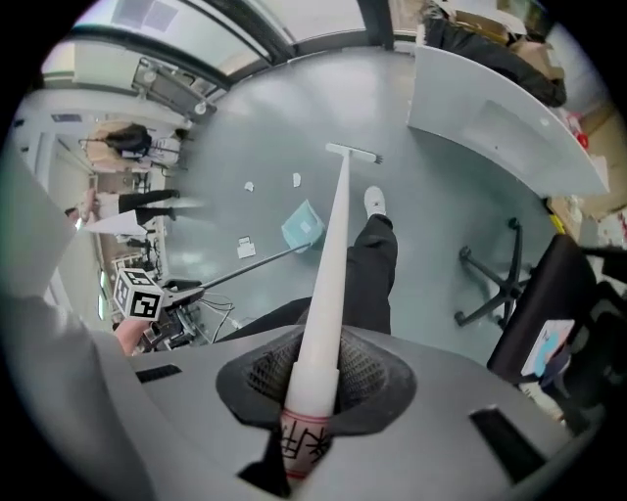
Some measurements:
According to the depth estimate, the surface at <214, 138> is 48.8 inches from the camera.
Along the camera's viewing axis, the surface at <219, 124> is 46.8 inches out.
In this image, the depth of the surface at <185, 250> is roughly 67.8 inches.
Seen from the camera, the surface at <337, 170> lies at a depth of 32.8 inches.
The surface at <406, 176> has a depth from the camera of 27.4 inches.
